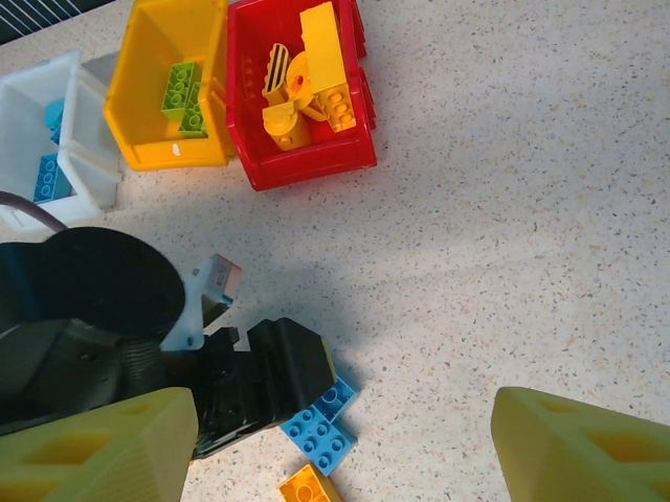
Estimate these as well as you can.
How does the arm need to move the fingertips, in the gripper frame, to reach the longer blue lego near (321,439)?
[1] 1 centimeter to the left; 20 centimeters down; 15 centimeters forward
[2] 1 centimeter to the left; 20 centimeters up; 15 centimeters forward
1
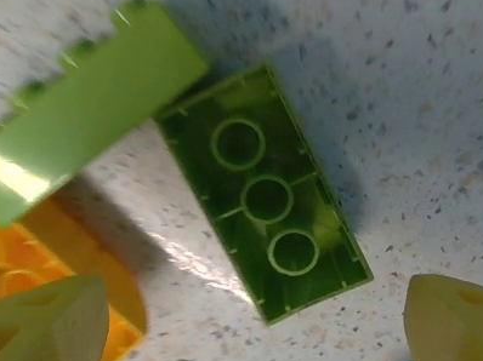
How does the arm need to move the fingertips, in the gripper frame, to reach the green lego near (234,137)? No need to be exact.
0 centimeters to the left; 2 centimeters up; 4 centimeters forward
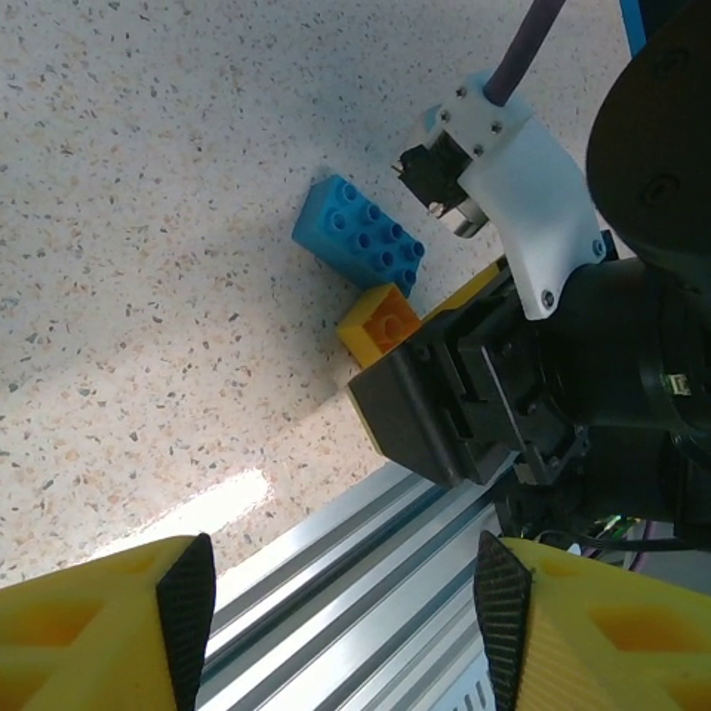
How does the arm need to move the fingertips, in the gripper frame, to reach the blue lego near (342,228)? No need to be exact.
0 centimeters to the left; 0 centimeters up; 19 centimeters forward
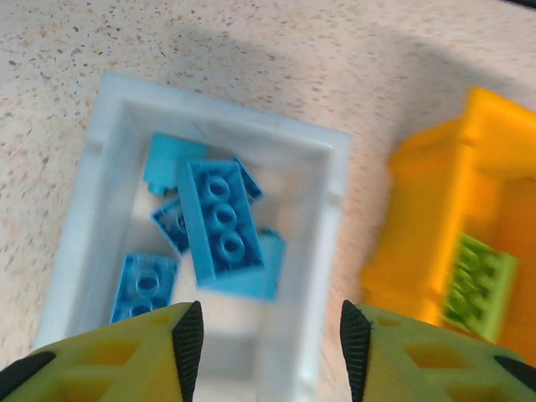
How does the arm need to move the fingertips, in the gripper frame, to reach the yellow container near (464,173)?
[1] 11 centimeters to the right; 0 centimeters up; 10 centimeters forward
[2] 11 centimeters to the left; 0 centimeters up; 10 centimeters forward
1
